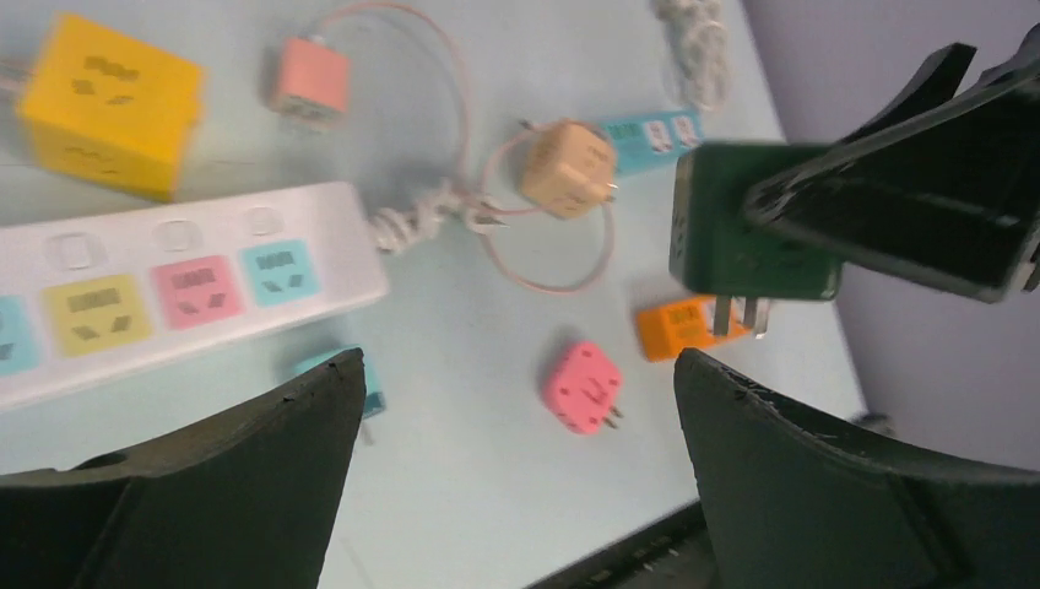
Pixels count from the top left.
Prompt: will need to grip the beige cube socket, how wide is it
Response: 7.4 cm

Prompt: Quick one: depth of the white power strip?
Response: 25.7 cm

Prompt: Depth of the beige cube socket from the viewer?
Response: 41.5 cm

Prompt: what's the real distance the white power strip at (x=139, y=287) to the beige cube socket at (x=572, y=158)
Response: 29.5 cm

